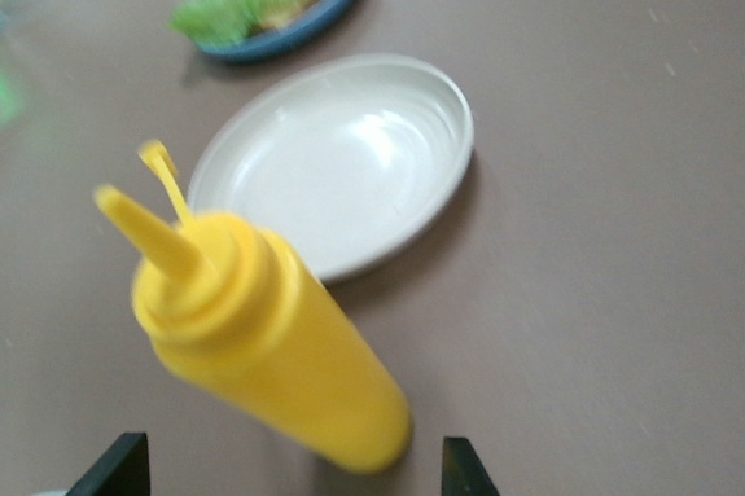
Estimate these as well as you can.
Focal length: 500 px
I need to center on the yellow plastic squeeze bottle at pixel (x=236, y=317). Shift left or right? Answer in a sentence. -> With respect to the fingers, the yellow plastic squeeze bottle at pixel (x=236, y=317) is located on the left.
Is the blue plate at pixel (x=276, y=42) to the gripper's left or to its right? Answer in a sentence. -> In this image, the blue plate at pixel (x=276, y=42) sits on the gripper's left.
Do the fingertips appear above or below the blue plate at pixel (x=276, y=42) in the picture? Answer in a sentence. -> The fingertips appear below the blue plate at pixel (x=276, y=42) in the picture.
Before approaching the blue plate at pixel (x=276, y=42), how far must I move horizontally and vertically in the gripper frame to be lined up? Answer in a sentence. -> To center the blue plate at pixel (x=276, y=42) on the tool axis, the gripper moves 39mm left and 229mm up.
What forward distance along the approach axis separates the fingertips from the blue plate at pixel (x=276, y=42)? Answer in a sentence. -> Moving straight along its axis, the tool tip reaches the level of the blue plate at pixel (x=276, y=42) after 325mm.
